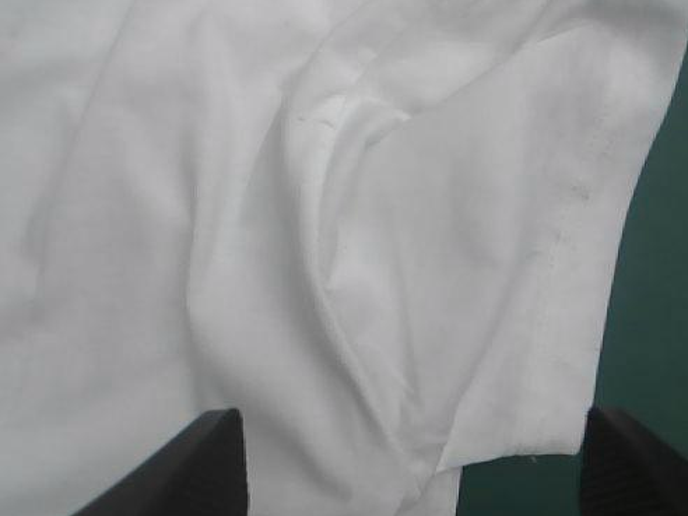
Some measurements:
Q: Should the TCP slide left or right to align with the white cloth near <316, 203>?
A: left
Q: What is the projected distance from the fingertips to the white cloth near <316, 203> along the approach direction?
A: about 4 inches
